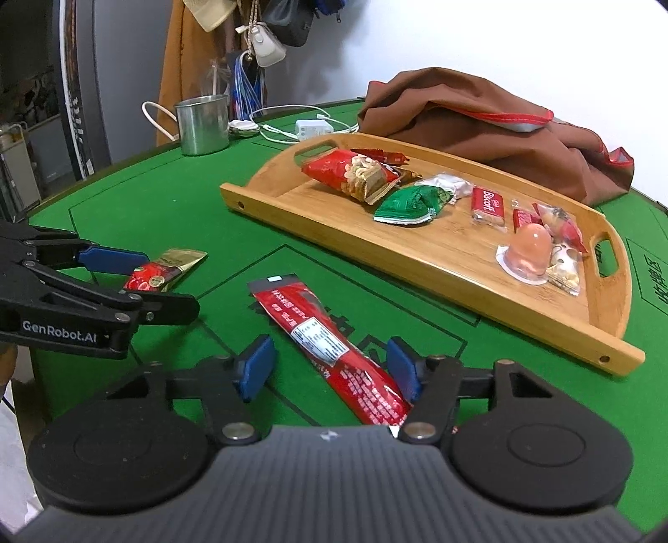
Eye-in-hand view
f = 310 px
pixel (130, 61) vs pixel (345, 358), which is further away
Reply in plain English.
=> Pixel (130, 61) is further.
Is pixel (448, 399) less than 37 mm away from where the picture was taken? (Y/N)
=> N
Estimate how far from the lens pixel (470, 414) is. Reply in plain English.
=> Depth: 130 mm.
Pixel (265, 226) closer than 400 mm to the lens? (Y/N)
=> Y
